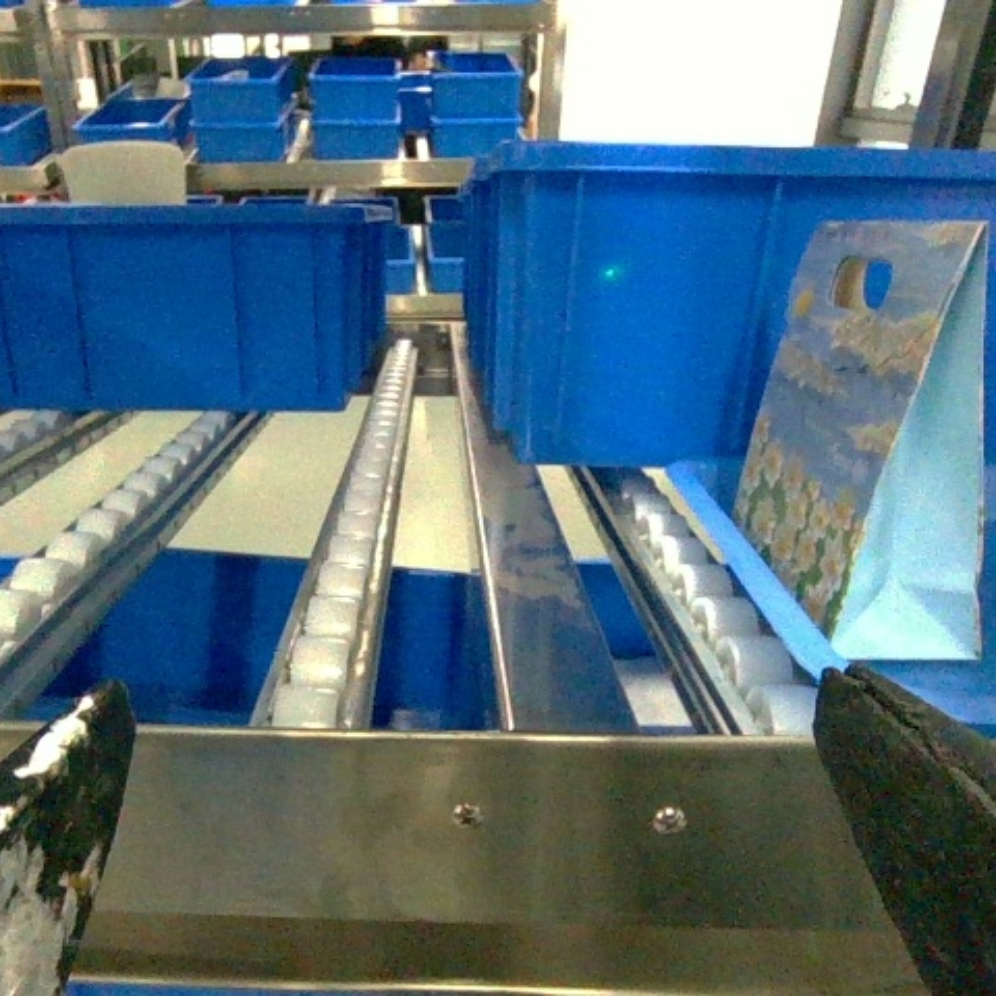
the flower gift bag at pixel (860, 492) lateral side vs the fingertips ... Right
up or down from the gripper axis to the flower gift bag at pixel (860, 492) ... Down
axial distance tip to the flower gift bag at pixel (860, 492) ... 0.179 m
